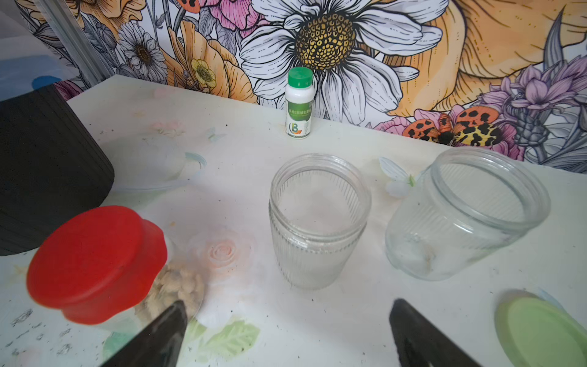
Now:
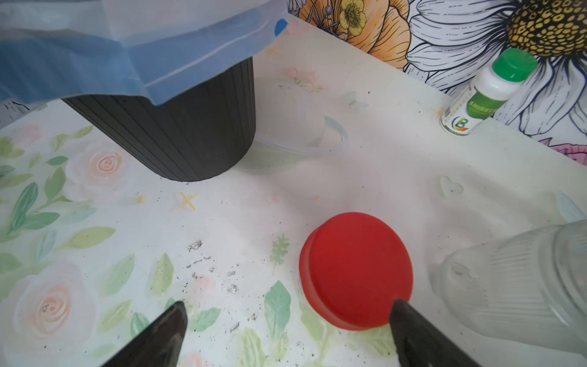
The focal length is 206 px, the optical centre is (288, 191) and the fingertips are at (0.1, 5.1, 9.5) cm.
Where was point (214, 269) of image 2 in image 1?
[43, 335]
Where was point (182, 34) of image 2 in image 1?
out of view
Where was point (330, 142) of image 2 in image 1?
[189, 172]
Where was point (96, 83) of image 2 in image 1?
out of view
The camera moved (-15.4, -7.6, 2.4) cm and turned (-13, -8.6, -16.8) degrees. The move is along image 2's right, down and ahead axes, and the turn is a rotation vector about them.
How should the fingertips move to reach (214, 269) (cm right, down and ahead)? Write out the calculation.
Same point in image 1: (43, 335)
Lens distortion: small
With the camera's turn undone = (43, 335) rotated by (13, 8.6, 16.8) degrees = (104, 206)
Parallax in x = 104 − 214 = -110 px
Pixels from centre = 104 − 288 = -184 px
Depth = (focal length × move right − pixels from centre × move ahead) / parallax = (206 × (-15.4) − (-184) × 2.4) / (-110) = (-3172.4 − (-441.6)) / (-110) = -2730.8 / (-110) = 24.8 cm
Right of the camera ≈ -8.9 cm
Down from the camera ≈ 8.7 cm
Offset = (right, down, depth) − fingertips = (-8.9, 8.7, 24.8) − (0.1, 5.1, 9.5) = (-9.0, 3.6, 15.3) cm
Between the fingers? no
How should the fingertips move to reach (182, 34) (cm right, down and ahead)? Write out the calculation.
Same point in image 1: out of view, so can't triangulate
Estimated depth ≈ 9.9 cm
Right of the camera ≈ -5.1 cm
Down from the camera ≈ -7.1 cm
Offset = (right, down, depth) − fingertips = (-5.1, -7.1, 9.9) − (0.1, 5.1, 9.5) = (-5.2, -12.2, 0.4) cm
Between the fingers? no
